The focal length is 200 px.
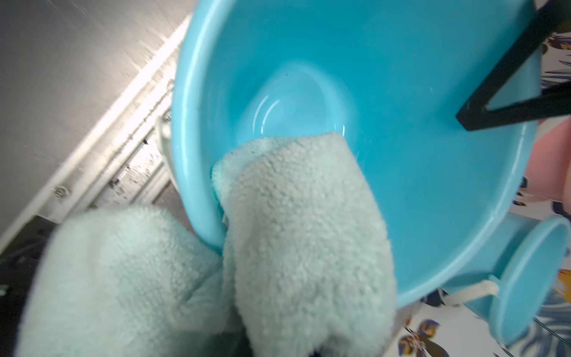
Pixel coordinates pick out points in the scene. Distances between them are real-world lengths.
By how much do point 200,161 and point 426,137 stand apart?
0.569ft

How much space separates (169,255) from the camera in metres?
0.072

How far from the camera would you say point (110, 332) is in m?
0.060

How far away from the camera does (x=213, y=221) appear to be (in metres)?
0.087

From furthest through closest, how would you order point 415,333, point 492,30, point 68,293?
1. point 415,333
2. point 492,30
3. point 68,293

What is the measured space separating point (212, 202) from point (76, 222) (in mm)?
49

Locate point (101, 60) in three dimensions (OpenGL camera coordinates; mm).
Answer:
(-171, 104, -193)

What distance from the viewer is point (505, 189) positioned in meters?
0.131

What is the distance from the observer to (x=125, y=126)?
21.1cm

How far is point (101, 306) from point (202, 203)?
4.3cm

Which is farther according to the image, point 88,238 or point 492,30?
point 492,30

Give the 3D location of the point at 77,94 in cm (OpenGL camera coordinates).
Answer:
(-19.3, 7.3, -19.2)

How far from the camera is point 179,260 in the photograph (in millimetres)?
73

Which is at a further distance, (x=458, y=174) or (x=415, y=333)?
(x=415, y=333)

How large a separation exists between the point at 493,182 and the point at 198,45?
7.60 inches

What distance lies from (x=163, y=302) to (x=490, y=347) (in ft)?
2.496

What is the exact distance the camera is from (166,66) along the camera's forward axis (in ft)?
0.702

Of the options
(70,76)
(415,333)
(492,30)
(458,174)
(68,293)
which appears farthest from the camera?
(415,333)

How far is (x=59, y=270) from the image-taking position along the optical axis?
0.216 feet

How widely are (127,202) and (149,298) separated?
208 millimetres

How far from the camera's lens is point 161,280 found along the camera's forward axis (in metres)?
0.068

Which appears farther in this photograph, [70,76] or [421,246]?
[70,76]

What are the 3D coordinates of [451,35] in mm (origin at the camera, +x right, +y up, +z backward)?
(114, 85, -130)
